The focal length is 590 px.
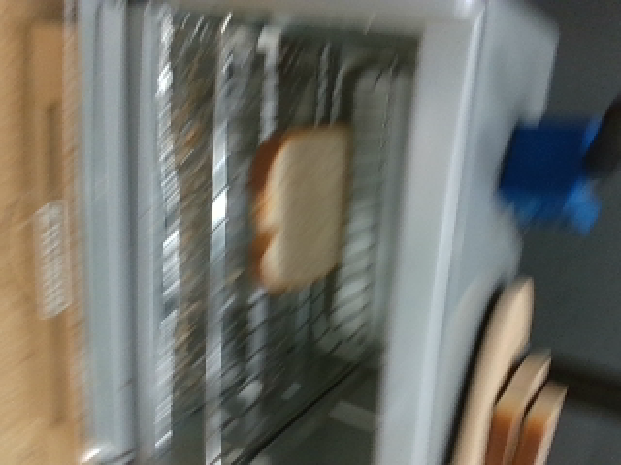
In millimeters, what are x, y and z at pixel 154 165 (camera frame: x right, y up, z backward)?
(-90, 35, -323)

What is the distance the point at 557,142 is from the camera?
31.3 centimetres

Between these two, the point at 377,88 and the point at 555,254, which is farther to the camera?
the point at 555,254

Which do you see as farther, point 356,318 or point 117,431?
point 356,318

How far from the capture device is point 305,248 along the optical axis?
361mm

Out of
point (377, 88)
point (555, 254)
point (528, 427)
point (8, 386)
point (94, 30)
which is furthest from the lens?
point (555, 254)

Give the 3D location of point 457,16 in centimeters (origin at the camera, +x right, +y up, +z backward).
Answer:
(5.7, 8.9, -24.9)

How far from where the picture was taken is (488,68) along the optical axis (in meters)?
0.27

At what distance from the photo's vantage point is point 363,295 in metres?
0.53

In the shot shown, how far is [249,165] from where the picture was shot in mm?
419

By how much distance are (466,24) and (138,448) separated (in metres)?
0.30

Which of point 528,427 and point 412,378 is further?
point 528,427

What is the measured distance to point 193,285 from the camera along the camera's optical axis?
38.6 centimetres

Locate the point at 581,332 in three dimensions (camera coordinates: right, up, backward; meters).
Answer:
(0.247, -0.097, -0.565)

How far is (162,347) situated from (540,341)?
0.39 metres

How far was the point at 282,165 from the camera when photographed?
31.9 cm

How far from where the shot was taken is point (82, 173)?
0.31 meters

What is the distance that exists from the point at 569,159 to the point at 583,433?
1.204 ft

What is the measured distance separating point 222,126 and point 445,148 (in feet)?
0.57

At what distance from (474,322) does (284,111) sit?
0.683 feet

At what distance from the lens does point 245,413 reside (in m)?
0.43

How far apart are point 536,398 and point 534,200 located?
0.13 meters

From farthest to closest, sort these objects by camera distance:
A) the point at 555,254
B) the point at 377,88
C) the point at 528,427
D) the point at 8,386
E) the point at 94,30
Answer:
1. the point at 555,254
2. the point at 377,88
3. the point at 8,386
4. the point at 528,427
5. the point at 94,30
